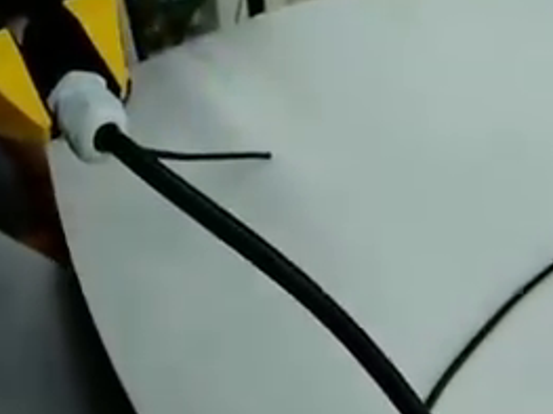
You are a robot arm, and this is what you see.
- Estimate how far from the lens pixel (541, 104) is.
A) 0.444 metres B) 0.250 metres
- A
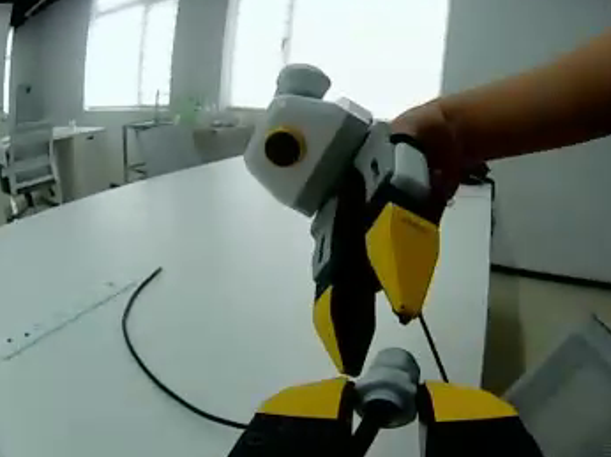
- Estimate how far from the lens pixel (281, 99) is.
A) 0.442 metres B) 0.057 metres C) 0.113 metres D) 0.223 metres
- D
